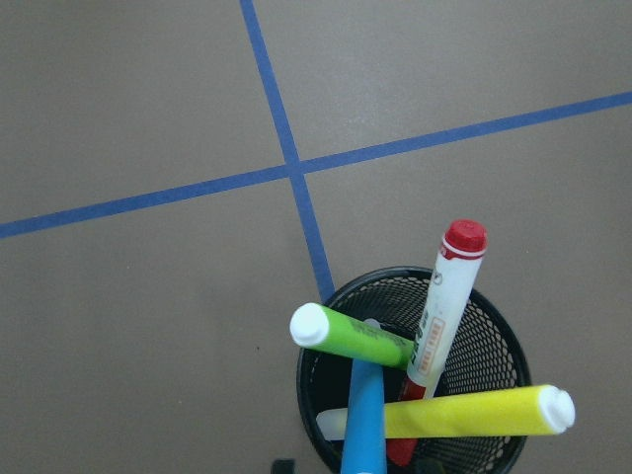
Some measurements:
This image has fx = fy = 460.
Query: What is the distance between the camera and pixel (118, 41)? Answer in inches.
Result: 13.8 inches
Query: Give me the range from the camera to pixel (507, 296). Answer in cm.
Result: 28.6 centimeters
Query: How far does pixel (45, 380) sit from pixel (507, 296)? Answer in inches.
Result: 11.0 inches
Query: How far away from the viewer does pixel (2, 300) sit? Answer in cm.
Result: 27.7 centimeters
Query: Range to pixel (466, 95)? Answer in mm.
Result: 340 millimeters
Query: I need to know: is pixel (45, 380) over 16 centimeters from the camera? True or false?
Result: true
